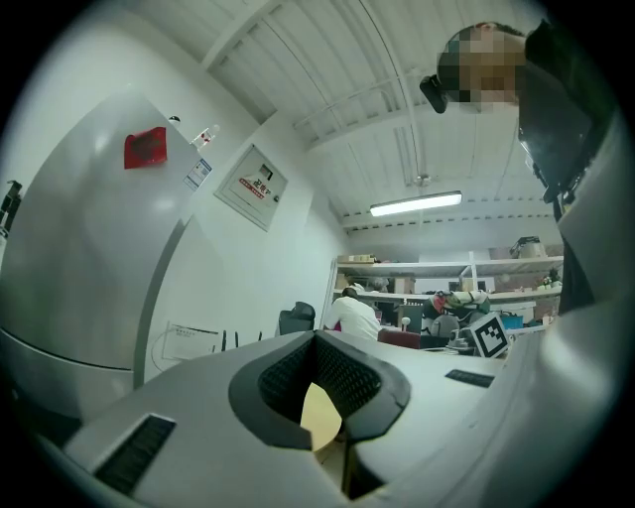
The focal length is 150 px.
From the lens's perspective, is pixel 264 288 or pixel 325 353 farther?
pixel 264 288

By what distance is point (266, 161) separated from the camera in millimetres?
1118

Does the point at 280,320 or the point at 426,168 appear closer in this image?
the point at 280,320

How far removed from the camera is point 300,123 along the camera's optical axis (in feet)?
4.50

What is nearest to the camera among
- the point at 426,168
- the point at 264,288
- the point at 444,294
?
the point at 444,294

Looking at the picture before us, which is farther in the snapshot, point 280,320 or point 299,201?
point 299,201

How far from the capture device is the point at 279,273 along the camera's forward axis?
1.24 m

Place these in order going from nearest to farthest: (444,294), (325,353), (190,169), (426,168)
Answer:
(325,353)
(190,169)
(444,294)
(426,168)

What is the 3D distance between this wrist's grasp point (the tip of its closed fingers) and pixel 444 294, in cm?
69.2

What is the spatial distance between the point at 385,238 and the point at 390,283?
3.091ft

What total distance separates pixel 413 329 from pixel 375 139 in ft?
6.82

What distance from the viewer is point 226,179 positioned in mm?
851

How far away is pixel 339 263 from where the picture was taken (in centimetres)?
237.9

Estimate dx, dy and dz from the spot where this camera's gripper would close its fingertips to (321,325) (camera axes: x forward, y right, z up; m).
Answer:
(1.997, 0.064, -1.013)

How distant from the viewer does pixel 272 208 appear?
1187 mm

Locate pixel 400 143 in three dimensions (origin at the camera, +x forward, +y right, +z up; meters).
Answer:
(1.364, 0.963, 1.291)

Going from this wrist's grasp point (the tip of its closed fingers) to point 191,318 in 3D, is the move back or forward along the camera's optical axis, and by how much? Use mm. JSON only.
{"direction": "forward", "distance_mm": 549}

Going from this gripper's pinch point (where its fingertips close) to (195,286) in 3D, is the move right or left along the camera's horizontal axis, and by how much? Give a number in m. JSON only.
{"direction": "left", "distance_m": 0.691}

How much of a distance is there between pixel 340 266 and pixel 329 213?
91.2cm

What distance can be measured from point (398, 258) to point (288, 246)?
2.67m

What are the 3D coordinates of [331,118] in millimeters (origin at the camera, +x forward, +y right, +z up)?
(1298, 161, 1491)

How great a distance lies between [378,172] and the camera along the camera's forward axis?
182.1 cm

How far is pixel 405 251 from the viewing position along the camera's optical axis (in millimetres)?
2799

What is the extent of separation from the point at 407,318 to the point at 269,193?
1693 mm

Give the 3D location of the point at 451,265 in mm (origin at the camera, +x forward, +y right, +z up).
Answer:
(1594, 1794, -144)

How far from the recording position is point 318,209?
220.4 centimetres

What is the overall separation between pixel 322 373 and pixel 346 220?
2939 mm
